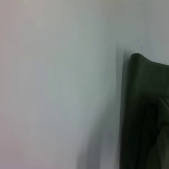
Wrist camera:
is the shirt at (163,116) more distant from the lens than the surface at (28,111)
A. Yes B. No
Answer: A
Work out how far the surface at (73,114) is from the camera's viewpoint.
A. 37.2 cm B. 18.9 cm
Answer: B
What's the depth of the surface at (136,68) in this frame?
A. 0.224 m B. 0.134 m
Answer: A
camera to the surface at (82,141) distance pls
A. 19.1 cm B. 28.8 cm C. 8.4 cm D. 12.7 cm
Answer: A
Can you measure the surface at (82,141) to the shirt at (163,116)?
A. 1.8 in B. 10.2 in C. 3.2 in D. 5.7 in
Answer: C
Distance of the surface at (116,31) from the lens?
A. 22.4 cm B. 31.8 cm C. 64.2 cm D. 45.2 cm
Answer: A
